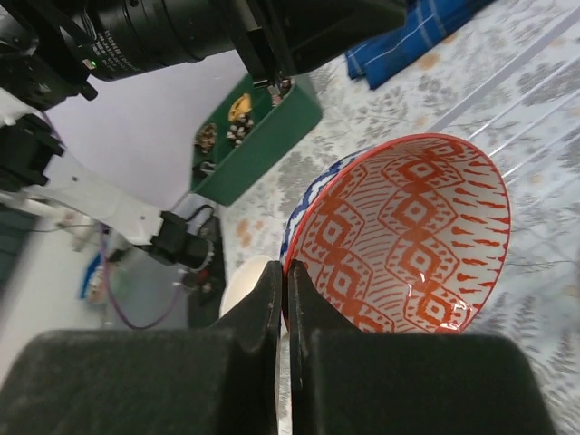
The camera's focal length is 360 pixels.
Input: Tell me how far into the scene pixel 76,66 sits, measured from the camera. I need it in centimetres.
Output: Approximately 24 cm.
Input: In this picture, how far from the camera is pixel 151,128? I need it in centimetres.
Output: Approximately 83 cm.
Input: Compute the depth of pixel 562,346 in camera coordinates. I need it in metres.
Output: Approximately 0.26 m.
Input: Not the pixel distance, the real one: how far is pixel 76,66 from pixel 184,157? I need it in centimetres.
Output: Approximately 67 cm.
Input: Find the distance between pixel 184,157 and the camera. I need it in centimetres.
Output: Approximately 90 cm.
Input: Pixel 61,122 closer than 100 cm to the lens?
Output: Yes.
